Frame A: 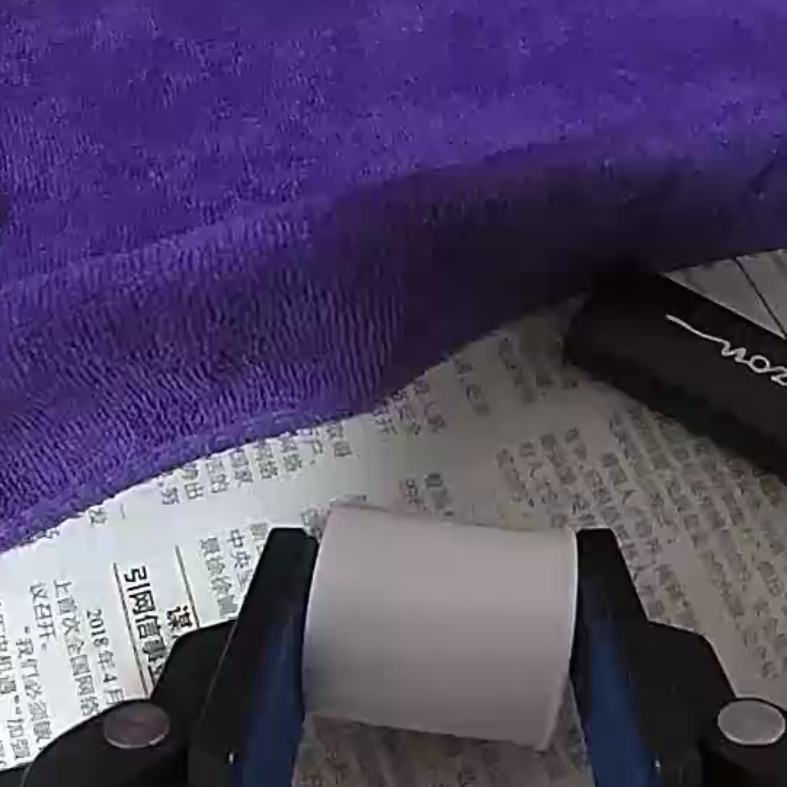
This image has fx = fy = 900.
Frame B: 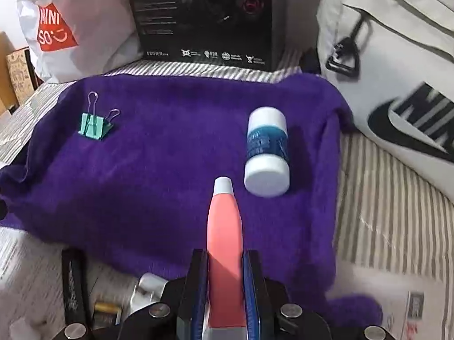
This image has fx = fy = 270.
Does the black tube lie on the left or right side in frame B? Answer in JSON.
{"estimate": "left"}
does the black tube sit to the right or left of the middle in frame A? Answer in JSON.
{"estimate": "right"}
